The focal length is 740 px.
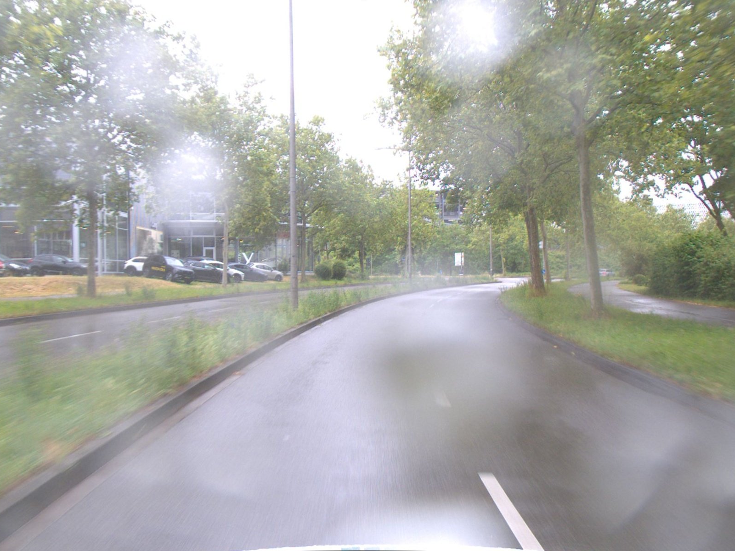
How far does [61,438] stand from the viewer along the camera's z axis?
18.6 feet

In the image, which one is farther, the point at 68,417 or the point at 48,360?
the point at 48,360

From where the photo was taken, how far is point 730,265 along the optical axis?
3071 cm

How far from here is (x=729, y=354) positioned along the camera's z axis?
11.1 meters

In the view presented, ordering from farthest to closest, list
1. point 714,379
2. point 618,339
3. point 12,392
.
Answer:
point 618,339
point 714,379
point 12,392

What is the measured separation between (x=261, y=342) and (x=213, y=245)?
204 ft

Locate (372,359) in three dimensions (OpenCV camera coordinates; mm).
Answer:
(82, 1408, 13080)

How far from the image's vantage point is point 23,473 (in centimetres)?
472

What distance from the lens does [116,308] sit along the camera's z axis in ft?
87.4

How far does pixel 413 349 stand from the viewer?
15.0 meters

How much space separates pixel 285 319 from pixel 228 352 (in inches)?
276

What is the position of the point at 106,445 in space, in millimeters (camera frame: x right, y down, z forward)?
(-2037, 1263, 5773)

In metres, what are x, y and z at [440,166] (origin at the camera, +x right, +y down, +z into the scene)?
(4.10, -5.86, 41.88)

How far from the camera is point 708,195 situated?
83.8 feet

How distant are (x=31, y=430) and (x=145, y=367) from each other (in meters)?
2.22

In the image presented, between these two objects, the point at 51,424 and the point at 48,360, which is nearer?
the point at 51,424

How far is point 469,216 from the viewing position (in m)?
66.4

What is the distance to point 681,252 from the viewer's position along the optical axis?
35.1 metres

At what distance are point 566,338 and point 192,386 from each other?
9.70 m

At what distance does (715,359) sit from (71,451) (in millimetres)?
8888

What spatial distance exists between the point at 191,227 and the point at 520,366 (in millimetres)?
64269

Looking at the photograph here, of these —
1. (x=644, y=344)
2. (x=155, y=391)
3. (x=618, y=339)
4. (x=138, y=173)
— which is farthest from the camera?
(x=138, y=173)
